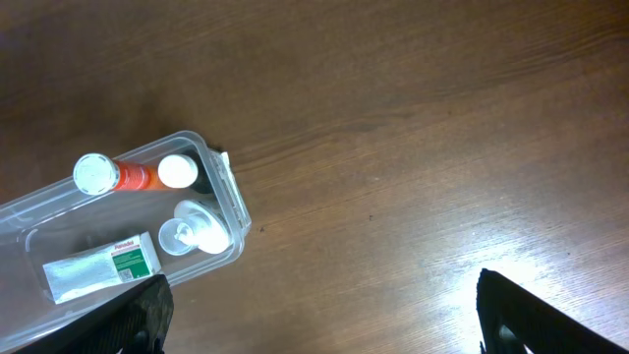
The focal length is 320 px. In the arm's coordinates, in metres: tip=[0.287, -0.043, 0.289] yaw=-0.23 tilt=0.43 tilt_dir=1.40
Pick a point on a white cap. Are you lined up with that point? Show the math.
White cap: pixel (178, 170)
Spot straight below the gripper: (319, 204)
Gap right in the picture: about -0.124 m
Gap up in the picture: about 0.040 m
Picture right, in the arm's axes = (cos(yaw), sin(yaw)) = (cos(-0.23), sin(-0.23)) = (0.974, -0.228)
Picture up, in the arm's axes = (-sin(yaw), cos(yaw)) = (0.228, 0.974)
Move = gap right * picture right + gap up * picture up = -0.124 * (0.974, -0.228) + 0.040 * (0.228, 0.974) = (-0.112, 0.067) m
New position = tip + move = (0.287, -0.043) + (-0.112, 0.067) = (0.175, 0.024) m
Distance to move = sqrt((-0.112)^2 + 0.067^2) = 0.131 m
Lined up (within 0.02 m)? 0.131 >= 0.02, so no
